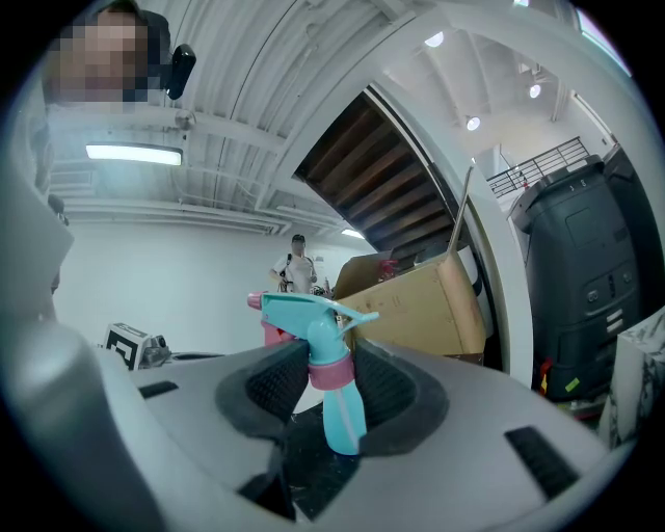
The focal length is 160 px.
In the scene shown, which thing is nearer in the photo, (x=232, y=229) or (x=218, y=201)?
(x=218, y=201)

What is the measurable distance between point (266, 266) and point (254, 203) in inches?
42.62

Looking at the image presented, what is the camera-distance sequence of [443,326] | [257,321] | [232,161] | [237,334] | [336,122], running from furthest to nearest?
[257,321]
[237,334]
[232,161]
[336,122]
[443,326]

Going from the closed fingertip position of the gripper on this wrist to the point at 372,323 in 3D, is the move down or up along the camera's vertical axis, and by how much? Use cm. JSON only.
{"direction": "down", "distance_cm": 17.7}

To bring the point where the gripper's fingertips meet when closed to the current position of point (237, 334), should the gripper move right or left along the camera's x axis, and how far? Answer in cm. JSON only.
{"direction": "left", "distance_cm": 138.1}

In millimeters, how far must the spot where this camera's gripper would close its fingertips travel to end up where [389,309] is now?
460

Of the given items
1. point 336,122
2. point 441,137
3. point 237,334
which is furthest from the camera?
point 237,334

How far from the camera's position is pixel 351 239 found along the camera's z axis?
4.142 m

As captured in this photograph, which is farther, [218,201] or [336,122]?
[218,201]

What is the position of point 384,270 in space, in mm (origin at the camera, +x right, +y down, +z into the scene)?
(343, 45, 991)

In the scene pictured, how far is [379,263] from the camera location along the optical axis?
3.037 ft

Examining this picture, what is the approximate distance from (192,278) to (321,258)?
2.406m

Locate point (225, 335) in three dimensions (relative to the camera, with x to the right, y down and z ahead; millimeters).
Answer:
(-1521, 1022, 1884)

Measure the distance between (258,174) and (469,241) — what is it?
296.2 centimetres

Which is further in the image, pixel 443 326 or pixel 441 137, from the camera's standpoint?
pixel 441 137

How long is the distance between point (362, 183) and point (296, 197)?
1147 mm

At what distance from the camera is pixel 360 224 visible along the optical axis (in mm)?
2340

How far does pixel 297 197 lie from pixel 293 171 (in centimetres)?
71.8

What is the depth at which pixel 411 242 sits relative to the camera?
2258 mm

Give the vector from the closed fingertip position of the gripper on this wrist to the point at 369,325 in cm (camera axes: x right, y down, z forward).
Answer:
(15.3, 19.1, 47.8)

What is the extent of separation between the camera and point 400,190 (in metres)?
1.740

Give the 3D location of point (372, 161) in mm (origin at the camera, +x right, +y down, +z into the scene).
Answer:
(465, -1183, 1597)

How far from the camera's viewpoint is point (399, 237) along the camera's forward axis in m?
2.317

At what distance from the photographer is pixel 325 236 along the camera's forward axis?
3.651 metres

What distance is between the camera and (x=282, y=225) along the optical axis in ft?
8.713

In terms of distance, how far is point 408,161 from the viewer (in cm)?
146.2

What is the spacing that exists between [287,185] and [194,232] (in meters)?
1.662
